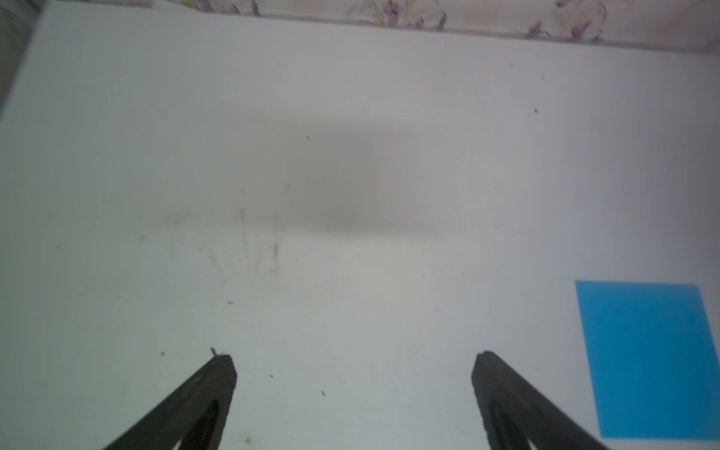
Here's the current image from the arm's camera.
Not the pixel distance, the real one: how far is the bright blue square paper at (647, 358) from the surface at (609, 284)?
2.5 inches

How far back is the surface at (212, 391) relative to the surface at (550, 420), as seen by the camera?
0.9 inches

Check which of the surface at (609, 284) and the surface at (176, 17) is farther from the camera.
the surface at (176, 17)

